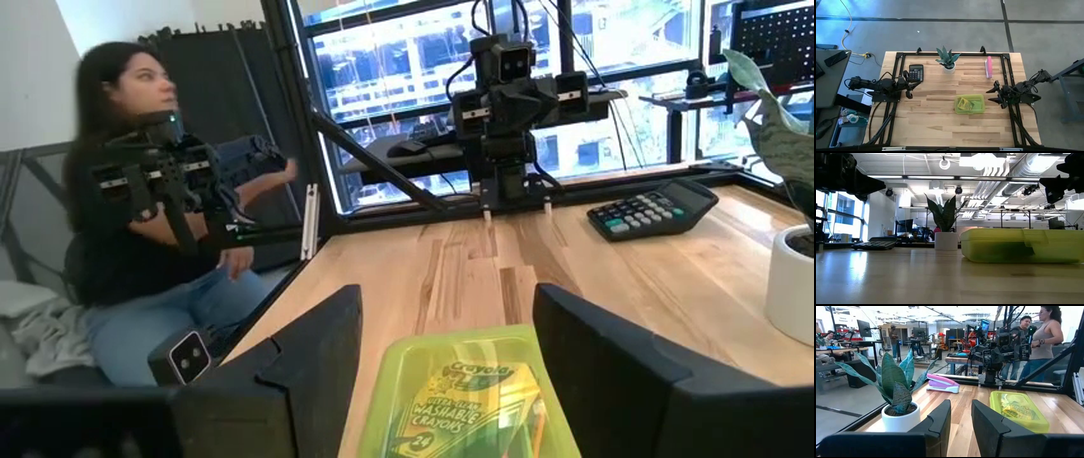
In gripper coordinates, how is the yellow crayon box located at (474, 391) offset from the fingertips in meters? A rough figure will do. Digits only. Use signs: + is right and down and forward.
[0.04, 0.19, 0.18]
